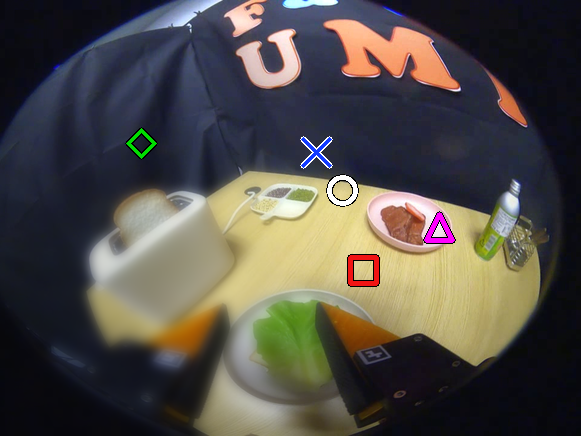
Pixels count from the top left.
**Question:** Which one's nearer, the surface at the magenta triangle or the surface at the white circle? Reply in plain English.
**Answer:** The nearer one is the surface at the magenta triangle.

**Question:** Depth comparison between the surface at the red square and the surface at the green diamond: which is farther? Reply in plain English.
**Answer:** That would be the surface at the green diamond.

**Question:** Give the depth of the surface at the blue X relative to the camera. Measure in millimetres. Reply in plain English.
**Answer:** It's roughly 755 mm from the lens.

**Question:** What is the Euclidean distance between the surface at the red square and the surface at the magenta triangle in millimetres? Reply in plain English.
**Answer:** They're about 225 mm apart.

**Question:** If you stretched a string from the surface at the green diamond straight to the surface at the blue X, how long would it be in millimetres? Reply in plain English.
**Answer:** approx 771 mm

